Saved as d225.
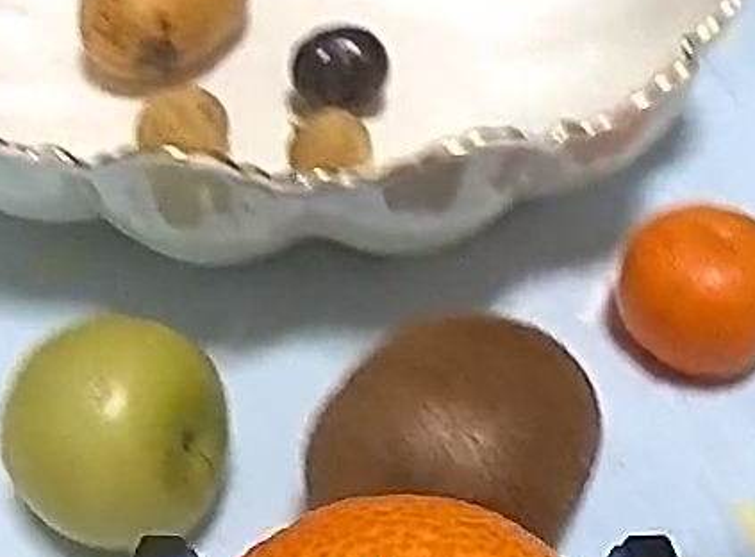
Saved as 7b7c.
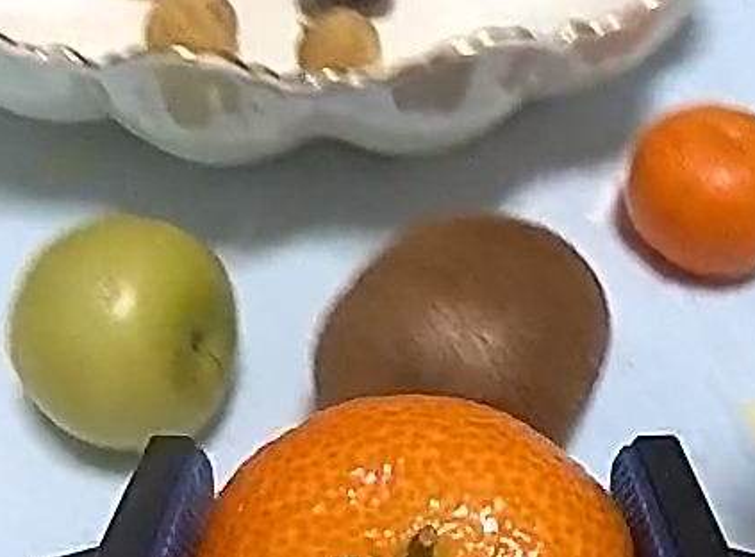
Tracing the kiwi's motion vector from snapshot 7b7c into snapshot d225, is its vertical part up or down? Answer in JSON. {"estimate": "down"}
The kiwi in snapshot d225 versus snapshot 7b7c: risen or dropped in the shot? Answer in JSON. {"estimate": "dropped"}
